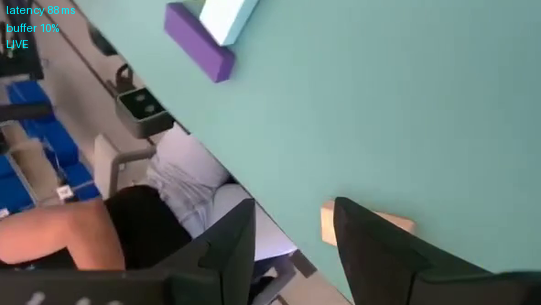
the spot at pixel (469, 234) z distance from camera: 166 millimetres
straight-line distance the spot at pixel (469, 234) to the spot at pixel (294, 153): 123 millimetres
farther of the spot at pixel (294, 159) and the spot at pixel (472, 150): the spot at pixel (294, 159)
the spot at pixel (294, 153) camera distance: 232 millimetres
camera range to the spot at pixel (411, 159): 173 millimetres
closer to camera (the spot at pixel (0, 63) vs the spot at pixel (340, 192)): the spot at pixel (340, 192)
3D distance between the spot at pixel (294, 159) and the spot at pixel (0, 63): 645 millimetres
